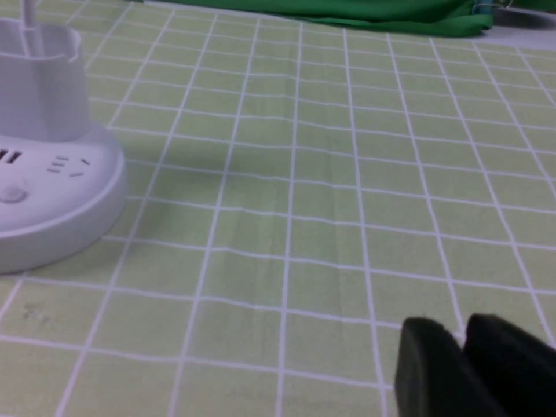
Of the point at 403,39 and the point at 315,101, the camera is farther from the point at 403,39.
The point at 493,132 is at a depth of forty-seven centimetres.
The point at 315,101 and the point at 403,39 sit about twenty centimetres from each other.
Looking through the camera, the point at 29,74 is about thirty centimetres away.
